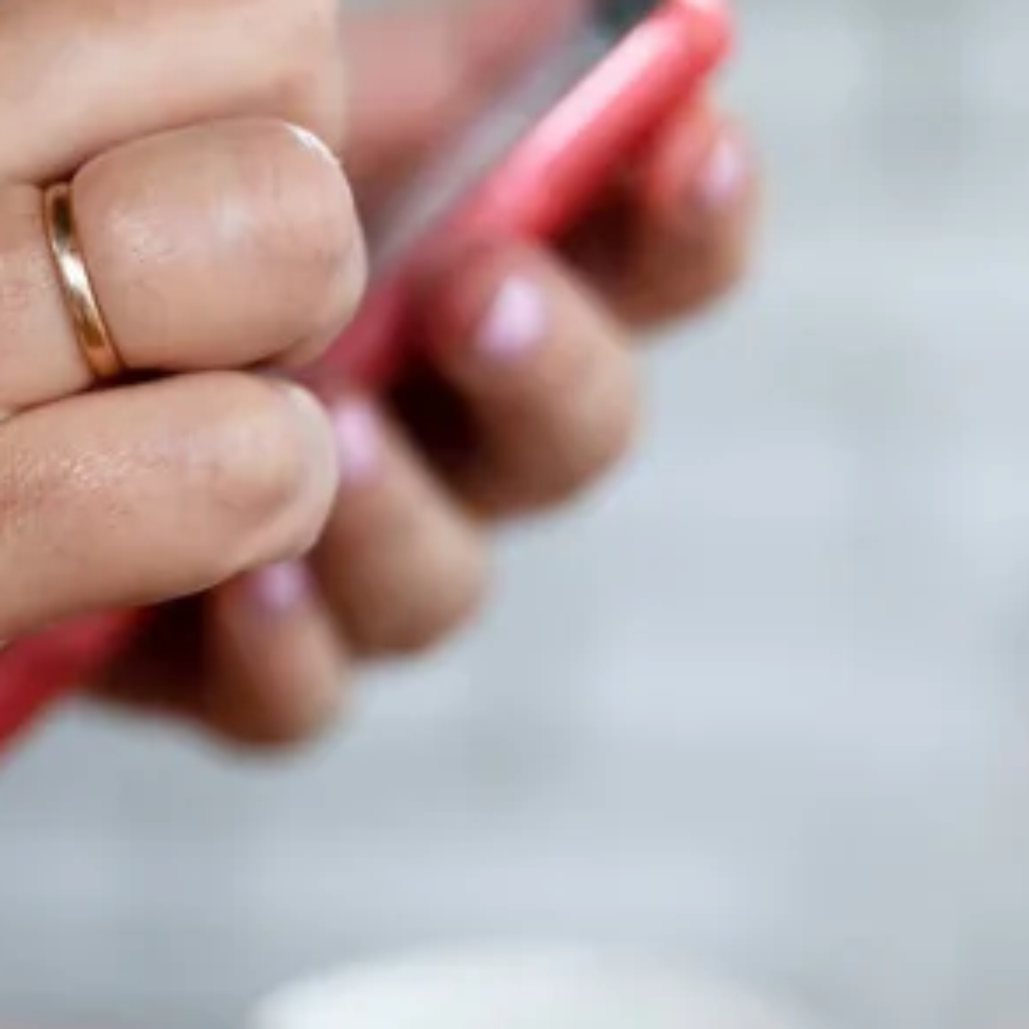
How long is the gold ring physically (centimeters)?
1.9
Can you tell how far the red smartphone is from the camera (centimeters)?
46.0
How far is the red smartphone near (x=446, y=208) away from the gold ring near (x=78, y=285) (centimeters)?
11.2
